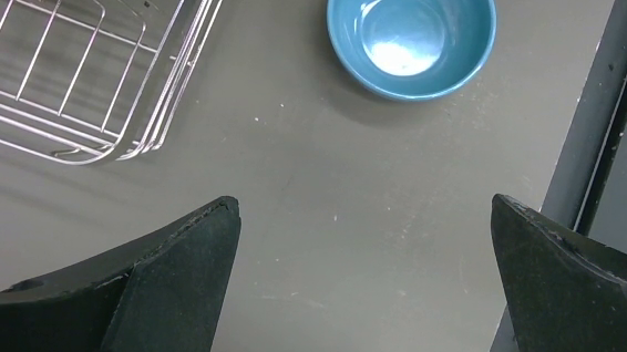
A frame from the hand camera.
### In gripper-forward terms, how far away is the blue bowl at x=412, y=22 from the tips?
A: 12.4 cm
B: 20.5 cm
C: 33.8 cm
B: 20.5 cm

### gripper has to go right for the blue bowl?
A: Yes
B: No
A: Yes

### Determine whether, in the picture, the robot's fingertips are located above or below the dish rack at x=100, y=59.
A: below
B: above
A: below

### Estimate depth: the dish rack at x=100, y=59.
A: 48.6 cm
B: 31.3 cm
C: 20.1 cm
B: 31.3 cm

